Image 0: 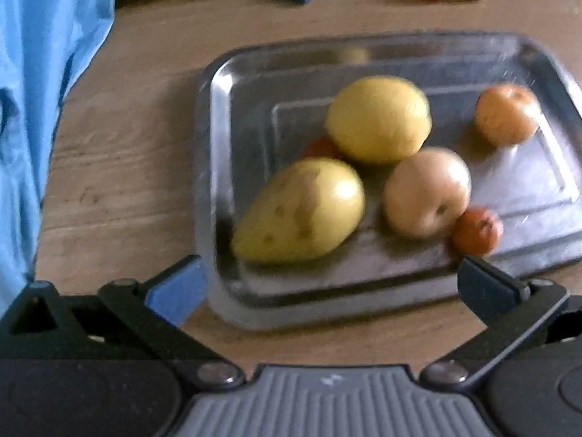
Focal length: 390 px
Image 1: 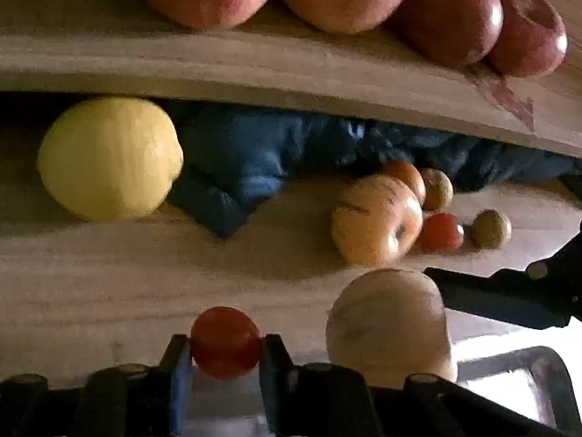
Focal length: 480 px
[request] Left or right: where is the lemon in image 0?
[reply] right
